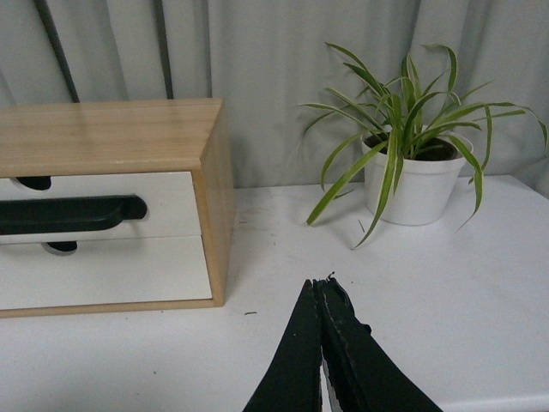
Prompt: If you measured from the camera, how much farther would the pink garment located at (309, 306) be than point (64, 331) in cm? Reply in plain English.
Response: I don't see any pink garment in this image.

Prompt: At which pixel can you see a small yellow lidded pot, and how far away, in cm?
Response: The camera can't see the small yellow lidded pot from here.

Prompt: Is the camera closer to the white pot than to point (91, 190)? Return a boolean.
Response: false

